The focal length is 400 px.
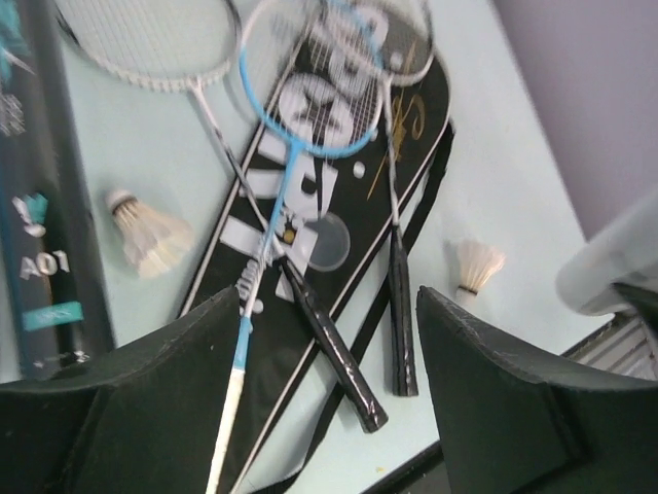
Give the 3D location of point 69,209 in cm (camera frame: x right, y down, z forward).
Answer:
(-20.7, -3.2, 31.2)

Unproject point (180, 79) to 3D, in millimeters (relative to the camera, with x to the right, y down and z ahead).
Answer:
(-162, -181, 426)

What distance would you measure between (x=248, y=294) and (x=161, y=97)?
9.02 inches

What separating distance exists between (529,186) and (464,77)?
0.711 feet

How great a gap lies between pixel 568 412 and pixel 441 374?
6.3 cm

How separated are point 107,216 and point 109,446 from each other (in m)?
0.363

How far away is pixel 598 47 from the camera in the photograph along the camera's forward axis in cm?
69.2

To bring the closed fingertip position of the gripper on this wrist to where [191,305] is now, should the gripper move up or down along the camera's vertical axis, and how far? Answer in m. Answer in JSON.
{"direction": "down", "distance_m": 0.035}

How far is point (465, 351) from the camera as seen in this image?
0.314 ft

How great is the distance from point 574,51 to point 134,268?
2.662 feet

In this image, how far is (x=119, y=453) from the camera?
0.066 m

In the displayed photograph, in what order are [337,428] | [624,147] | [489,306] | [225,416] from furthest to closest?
[624,147]
[489,306]
[337,428]
[225,416]

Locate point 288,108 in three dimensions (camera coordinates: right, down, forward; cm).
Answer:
(-5.3, -16.9, 48.0)

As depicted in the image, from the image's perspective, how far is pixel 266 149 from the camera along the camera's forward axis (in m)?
0.455

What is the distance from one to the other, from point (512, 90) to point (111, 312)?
2.405 ft

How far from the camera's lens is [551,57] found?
0.758 m

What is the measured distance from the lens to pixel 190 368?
9.7 centimetres

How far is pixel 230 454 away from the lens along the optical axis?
36.3cm

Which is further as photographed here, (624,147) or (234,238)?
(624,147)

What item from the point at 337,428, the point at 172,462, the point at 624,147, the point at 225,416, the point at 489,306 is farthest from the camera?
the point at 624,147

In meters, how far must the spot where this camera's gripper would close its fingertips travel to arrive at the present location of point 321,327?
0.279

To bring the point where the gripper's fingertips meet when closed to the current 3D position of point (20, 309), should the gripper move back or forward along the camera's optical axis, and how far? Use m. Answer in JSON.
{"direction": "forward", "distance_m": 0.134}

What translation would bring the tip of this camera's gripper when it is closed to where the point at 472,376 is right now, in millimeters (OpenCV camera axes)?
(34, 11, -58)

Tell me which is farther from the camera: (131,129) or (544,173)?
(544,173)

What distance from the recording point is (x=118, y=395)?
6.5 cm

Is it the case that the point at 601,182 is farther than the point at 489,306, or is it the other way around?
the point at 601,182

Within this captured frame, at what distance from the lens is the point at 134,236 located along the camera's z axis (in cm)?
34.4
